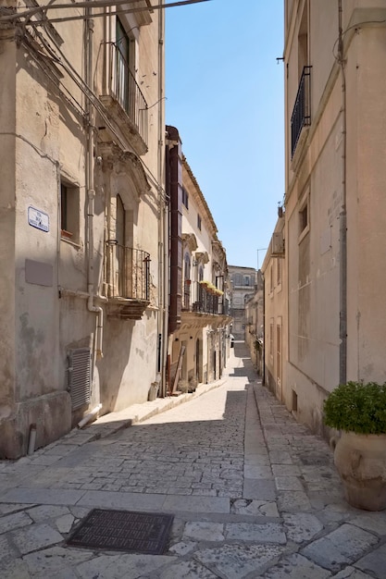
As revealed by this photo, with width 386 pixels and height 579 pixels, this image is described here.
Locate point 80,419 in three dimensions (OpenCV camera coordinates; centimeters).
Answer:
(-171, 199, 709)

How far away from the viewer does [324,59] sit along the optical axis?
645cm

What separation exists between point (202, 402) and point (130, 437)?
7670 mm

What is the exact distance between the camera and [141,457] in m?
5.30

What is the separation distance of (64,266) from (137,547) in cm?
433

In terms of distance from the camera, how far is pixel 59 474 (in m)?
4.61

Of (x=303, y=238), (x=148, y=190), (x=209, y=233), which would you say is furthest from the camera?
(x=209, y=233)

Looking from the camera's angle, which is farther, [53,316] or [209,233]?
[209,233]

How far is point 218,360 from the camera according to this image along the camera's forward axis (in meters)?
29.6

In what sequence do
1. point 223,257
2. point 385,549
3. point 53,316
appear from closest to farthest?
point 385,549, point 53,316, point 223,257

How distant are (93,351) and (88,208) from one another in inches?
92.7

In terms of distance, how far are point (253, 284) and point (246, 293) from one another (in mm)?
2466

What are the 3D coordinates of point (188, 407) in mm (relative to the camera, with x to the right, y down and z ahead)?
(-121, 3095, 12180)

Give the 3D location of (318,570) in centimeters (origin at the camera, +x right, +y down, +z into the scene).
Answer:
(77, 171, 283)

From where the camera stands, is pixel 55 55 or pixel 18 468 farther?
pixel 55 55

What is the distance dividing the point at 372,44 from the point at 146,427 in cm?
629

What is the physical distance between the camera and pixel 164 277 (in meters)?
13.2

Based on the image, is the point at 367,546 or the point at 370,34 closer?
the point at 367,546

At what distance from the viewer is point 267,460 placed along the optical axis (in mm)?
5164

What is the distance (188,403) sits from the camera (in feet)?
44.6

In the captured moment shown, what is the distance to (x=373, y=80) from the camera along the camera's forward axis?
4.69 metres

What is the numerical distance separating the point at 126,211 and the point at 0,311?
5176 millimetres

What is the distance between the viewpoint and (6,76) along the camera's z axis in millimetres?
5258
